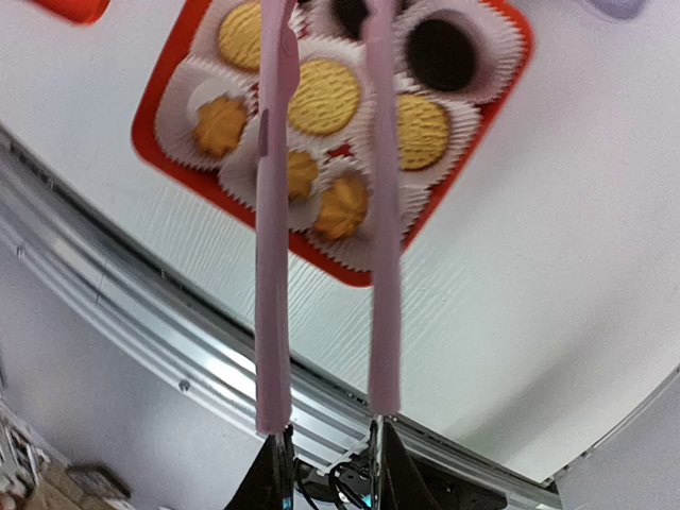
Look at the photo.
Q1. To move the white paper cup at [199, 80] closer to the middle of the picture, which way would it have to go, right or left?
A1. Right

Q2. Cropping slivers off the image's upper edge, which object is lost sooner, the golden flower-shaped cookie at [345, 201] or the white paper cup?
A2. The white paper cup

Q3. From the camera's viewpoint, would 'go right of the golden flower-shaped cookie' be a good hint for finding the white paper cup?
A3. No

